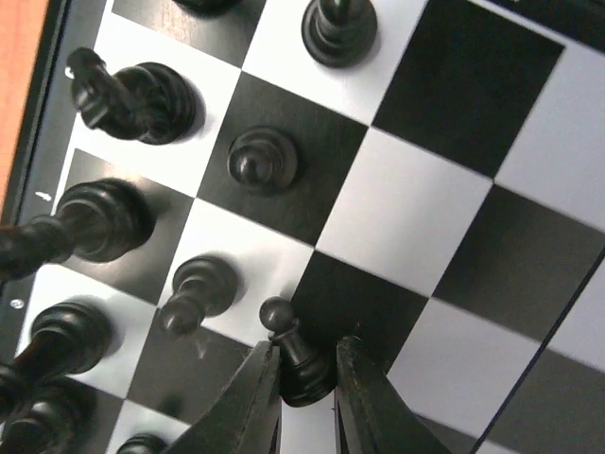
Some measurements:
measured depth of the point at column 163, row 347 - 100 millimeters
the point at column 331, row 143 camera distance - 85 millimeters
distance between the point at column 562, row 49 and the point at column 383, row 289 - 66 millimeters
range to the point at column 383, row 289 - 93 millimeters
